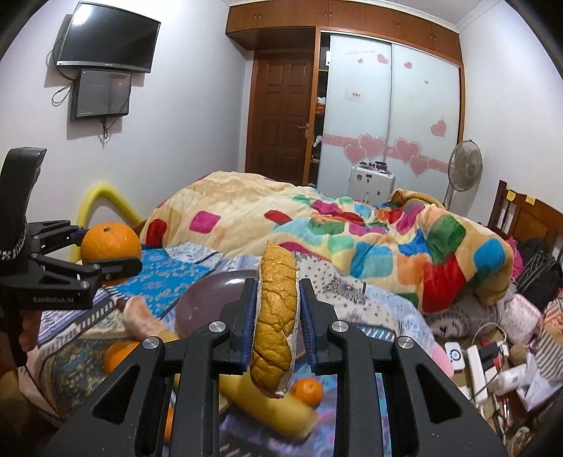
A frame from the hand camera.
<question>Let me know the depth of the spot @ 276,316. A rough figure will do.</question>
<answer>The spot @ 276,316 appears at a camera distance of 9 centimetres.</answer>
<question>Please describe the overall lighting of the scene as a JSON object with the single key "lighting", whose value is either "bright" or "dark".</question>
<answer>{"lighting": "bright"}</answer>
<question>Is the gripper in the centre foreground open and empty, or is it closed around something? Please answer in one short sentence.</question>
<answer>The gripper is closed around an object.</answer>
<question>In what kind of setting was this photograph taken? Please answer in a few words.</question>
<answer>An indoor bedroom</answer>
